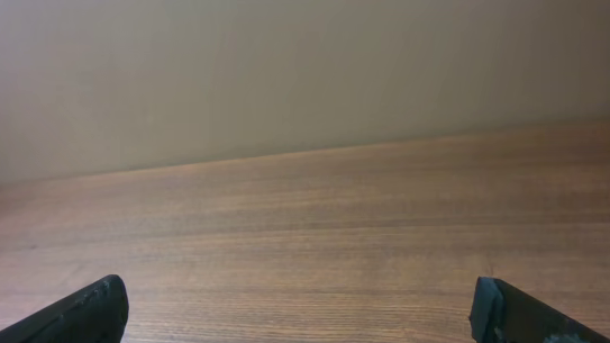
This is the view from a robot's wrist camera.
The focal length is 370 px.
1. In this picture, how far from the camera is the point at (87, 249) (centimetres)?
50.6 centimetres.
2. What's the distance from my viewpoint to the point at (18, 268) (centimetres)?
49.9 centimetres.
3. how far away is the point at (289, 164) from the camera in this shot
(Unit: centimetres)
61.4 centimetres.
4. From the camera, how far is the point at (352, 143) (centimetres)?
64.6 centimetres.
5. More than 40 centimetres between the camera and the point at (421, 48)?
Yes.
